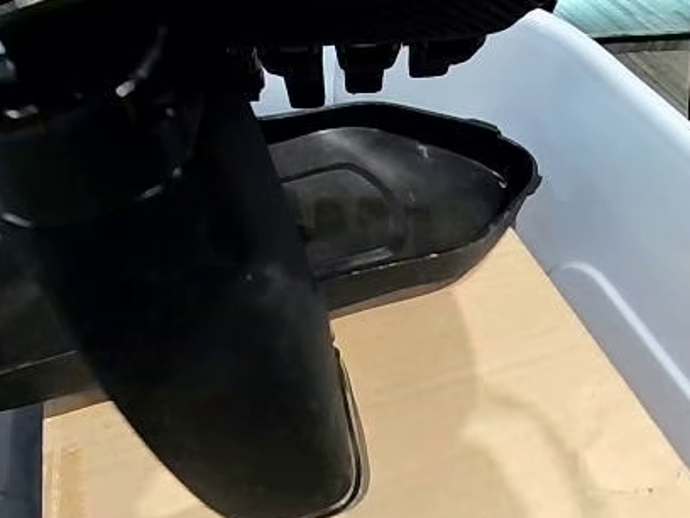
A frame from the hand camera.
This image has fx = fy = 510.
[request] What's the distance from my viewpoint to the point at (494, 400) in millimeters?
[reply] 219
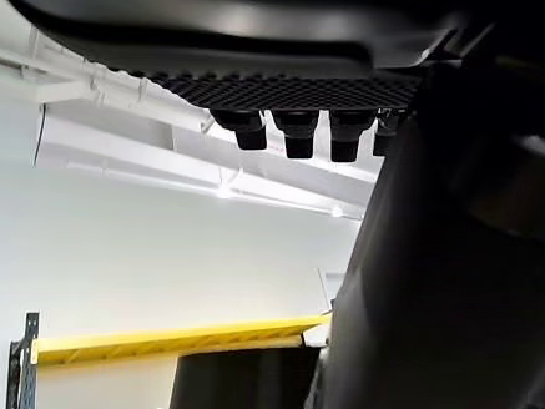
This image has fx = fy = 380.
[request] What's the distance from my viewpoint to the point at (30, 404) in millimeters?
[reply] 1288
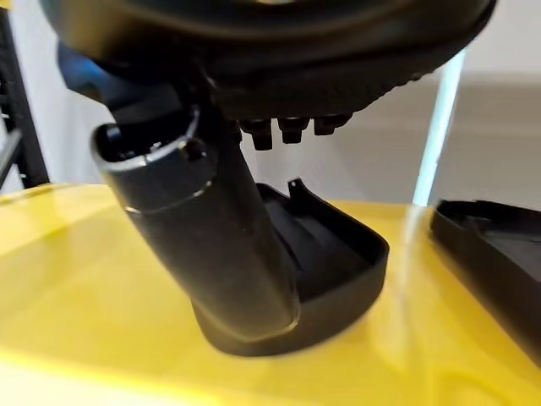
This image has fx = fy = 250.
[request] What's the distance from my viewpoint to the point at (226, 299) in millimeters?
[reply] 75
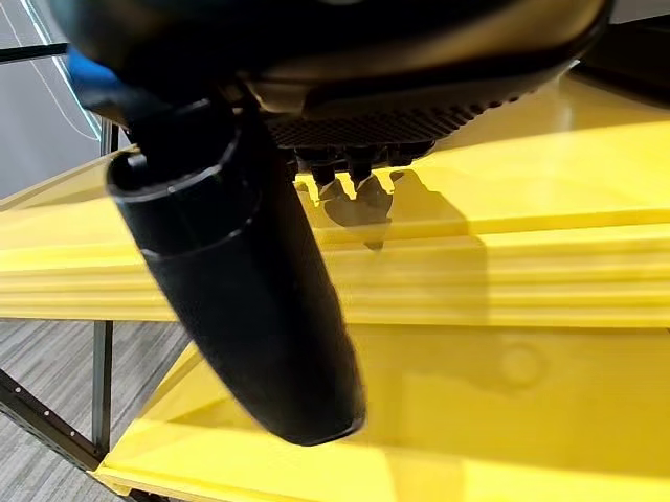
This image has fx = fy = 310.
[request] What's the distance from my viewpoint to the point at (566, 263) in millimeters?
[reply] 116
